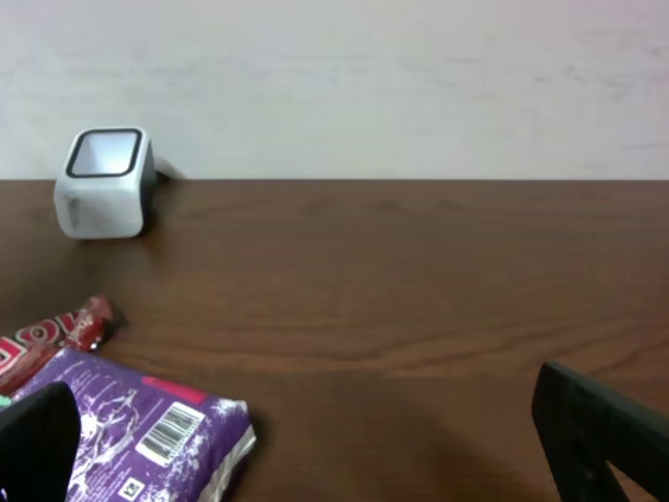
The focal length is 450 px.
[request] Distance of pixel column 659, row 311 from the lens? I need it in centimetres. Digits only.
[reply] 39
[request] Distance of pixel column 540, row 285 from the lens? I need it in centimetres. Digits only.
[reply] 42
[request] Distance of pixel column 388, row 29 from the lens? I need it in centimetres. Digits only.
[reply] 52
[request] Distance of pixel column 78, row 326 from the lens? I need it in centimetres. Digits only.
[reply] 31
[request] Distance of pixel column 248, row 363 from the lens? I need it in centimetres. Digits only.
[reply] 32
